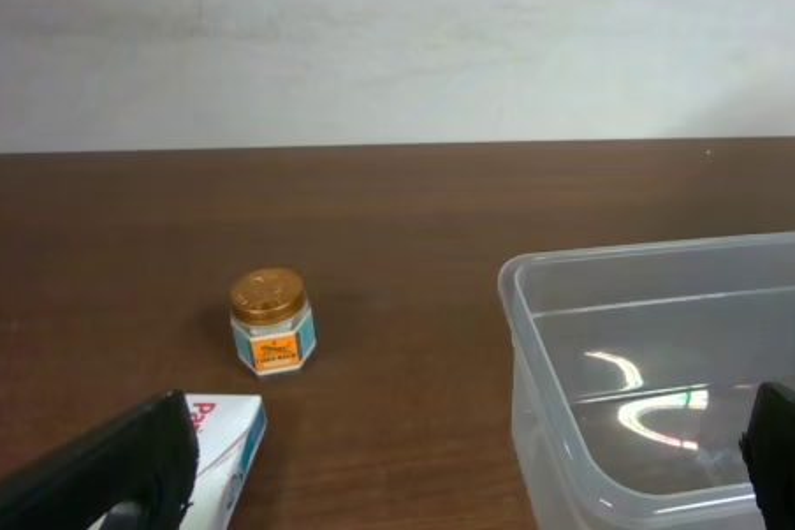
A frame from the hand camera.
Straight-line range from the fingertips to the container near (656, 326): 0.22 m.
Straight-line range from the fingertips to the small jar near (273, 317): 0.24 m.
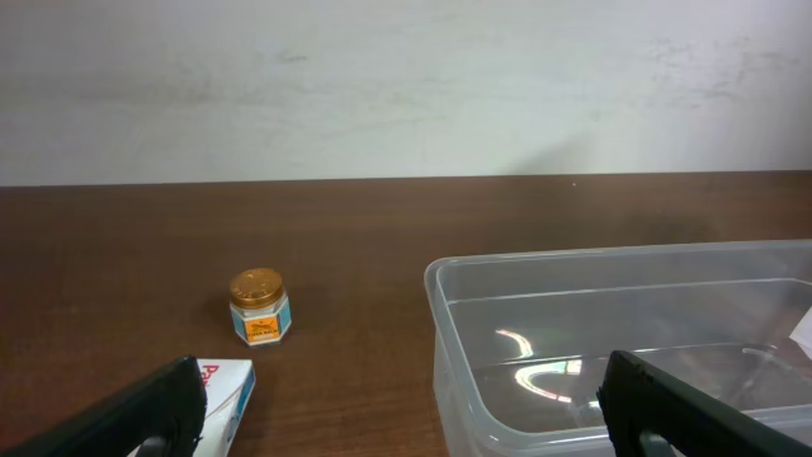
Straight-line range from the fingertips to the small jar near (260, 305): 0.24 m.
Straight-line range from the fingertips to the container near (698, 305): 0.33 m.
